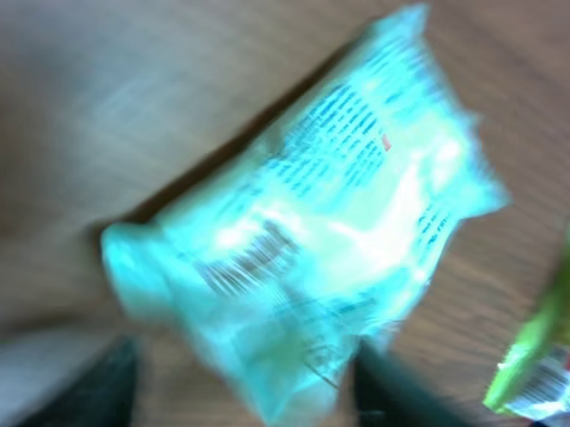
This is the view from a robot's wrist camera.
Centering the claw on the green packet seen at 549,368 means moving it 185 millimetres right and 111 millimetres down.
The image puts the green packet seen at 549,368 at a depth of 233 millimetres.
